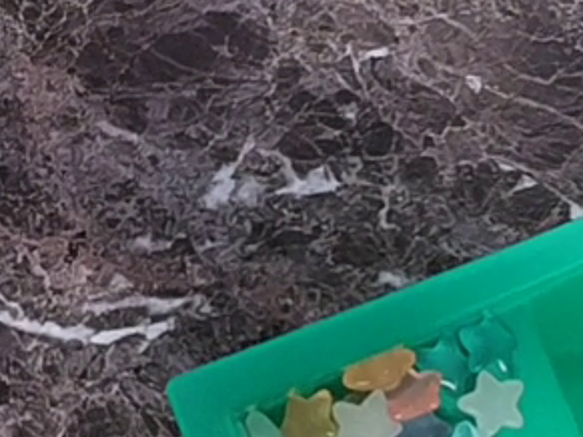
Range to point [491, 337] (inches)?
Estimated at 8.1 in.
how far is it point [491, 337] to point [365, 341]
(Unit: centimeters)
Straight line: 8.7 cm.
